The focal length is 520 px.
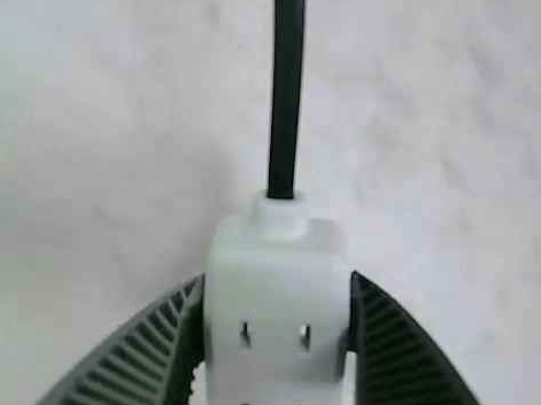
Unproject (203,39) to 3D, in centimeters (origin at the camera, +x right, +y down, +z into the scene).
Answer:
(-1.6, -4.0, 12.6)

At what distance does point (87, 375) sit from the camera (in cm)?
8.8

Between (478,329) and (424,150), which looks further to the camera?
(478,329)

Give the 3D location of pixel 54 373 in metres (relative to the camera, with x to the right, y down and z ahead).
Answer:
(-0.070, 0.055, 0.167)

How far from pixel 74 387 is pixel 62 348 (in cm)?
8.6

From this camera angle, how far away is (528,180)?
14.2cm

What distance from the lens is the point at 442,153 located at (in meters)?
0.14

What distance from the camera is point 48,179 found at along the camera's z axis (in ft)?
0.46

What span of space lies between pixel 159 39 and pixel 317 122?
45 mm

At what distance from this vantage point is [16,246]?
0.15 meters

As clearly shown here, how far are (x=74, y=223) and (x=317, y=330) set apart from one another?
78 millimetres

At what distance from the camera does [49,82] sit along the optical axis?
12.9 cm

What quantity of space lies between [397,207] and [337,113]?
1.27 inches

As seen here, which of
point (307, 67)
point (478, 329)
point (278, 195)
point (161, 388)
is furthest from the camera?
point (478, 329)

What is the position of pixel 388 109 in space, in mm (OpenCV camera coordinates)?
(30, -24, 134)

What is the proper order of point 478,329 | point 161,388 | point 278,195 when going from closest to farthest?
point 161,388 → point 278,195 → point 478,329

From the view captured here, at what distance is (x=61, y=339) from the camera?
0.16 m

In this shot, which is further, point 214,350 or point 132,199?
point 132,199

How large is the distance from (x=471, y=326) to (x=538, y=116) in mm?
66

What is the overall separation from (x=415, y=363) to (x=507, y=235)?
6.9 cm

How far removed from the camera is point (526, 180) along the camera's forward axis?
142mm

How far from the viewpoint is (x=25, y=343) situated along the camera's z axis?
16.2 centimetres
